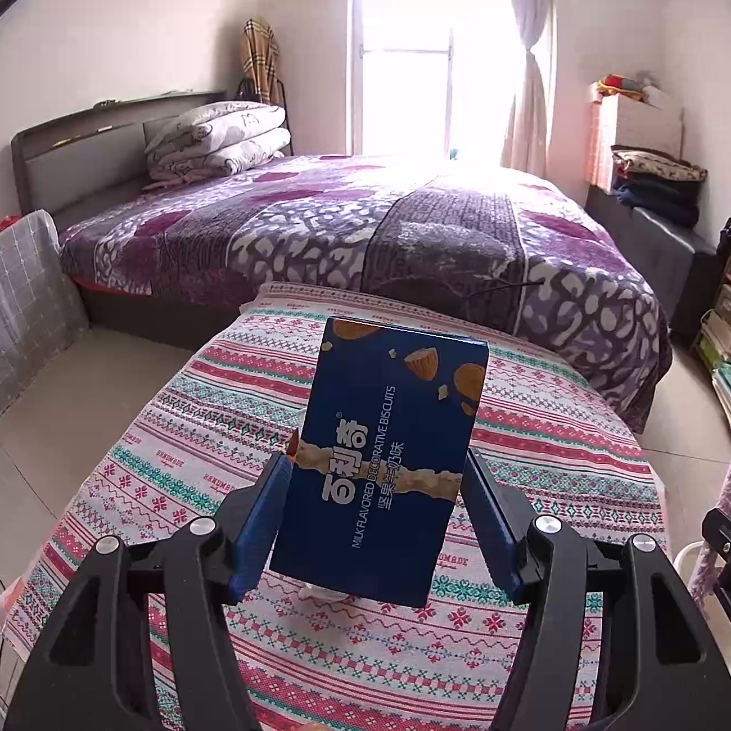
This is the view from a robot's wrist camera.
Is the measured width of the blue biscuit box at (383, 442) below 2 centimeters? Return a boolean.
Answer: False
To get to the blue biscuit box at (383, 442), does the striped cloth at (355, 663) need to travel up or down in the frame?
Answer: up
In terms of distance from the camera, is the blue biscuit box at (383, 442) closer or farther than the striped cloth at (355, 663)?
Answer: closer
